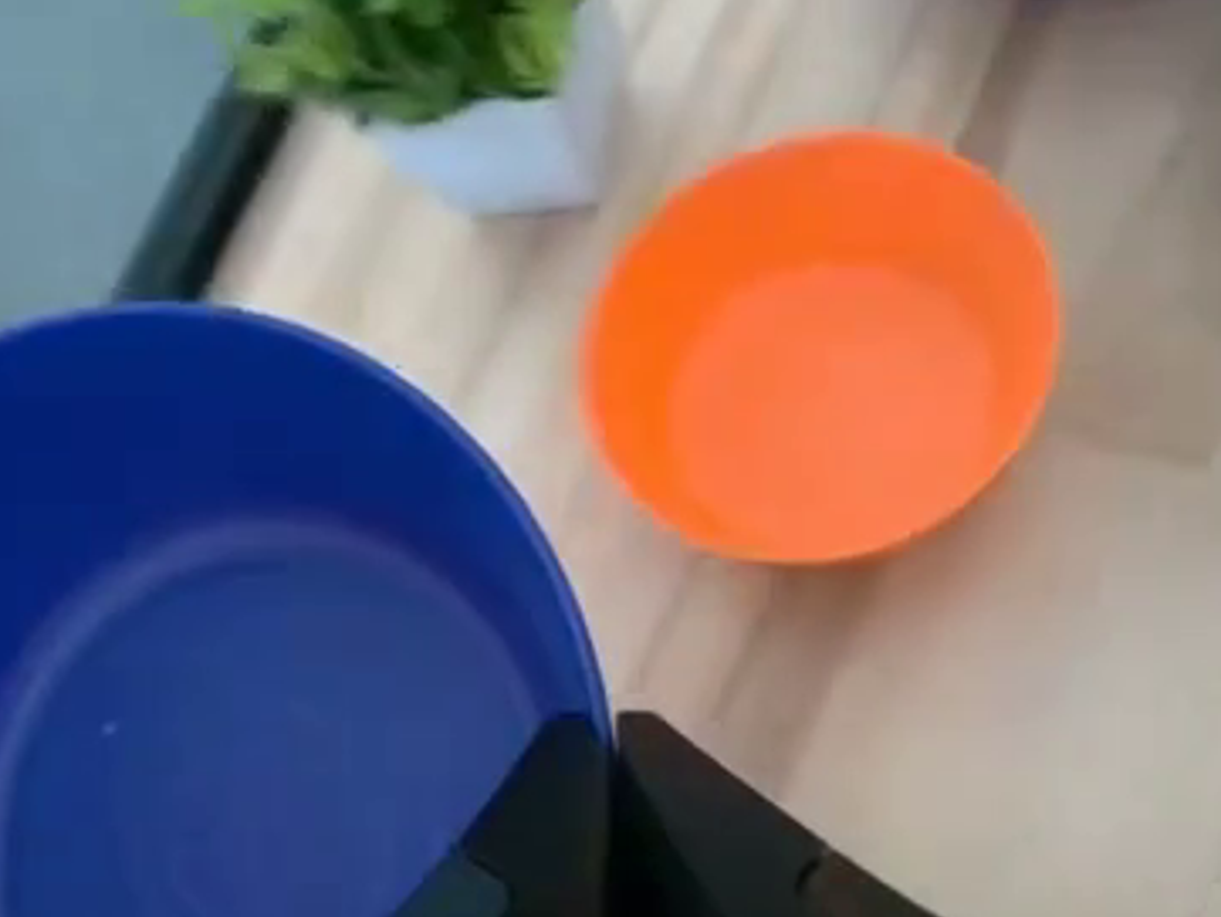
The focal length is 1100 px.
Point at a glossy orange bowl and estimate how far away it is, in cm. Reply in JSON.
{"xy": [823, 329], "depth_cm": 31.8}
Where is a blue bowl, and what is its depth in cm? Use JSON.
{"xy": [133, 654], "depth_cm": 16.1}
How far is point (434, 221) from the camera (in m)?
0.392
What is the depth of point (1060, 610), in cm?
27.9
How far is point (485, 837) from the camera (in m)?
0.077
